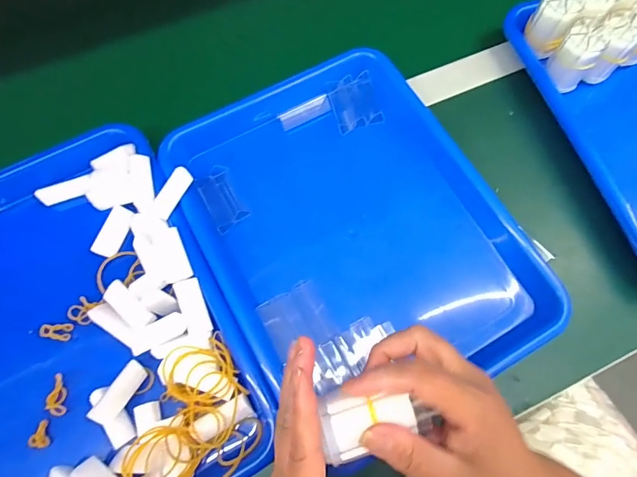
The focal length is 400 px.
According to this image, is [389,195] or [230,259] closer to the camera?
[230,259]

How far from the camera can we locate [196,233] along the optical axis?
35.9cm

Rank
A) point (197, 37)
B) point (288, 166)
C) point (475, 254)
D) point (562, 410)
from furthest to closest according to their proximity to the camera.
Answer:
point (562, 410)
point (197, 37)
point (288, 166)
point (475, 254)

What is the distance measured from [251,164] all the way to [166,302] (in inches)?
6.10

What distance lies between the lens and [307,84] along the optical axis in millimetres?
418

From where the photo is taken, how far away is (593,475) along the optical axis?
696 mm

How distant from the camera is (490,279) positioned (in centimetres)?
36.4

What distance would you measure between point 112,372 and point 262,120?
0.26 m

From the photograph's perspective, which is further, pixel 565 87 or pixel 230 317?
pixel 565 87

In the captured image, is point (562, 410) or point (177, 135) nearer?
point (177, 135)

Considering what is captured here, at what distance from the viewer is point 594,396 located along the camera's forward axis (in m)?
0.84

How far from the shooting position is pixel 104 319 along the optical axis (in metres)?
0.35

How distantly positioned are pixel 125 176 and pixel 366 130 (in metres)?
0.23

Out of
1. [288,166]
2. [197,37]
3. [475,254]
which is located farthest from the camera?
[197,37]

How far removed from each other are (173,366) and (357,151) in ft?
0.85

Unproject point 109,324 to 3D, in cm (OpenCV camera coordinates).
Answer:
(-17.3, 7.2, 34.9)

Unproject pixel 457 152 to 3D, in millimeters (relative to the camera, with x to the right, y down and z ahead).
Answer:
(132, -82, 376)

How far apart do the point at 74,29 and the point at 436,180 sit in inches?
64.02

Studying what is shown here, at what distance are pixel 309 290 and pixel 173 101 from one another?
0.36 metres

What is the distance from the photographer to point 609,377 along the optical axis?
1140 mm

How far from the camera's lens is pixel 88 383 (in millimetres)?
339

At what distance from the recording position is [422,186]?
386 millimetres

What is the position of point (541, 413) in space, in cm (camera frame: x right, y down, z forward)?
(45.9, 36.2, 80.0)
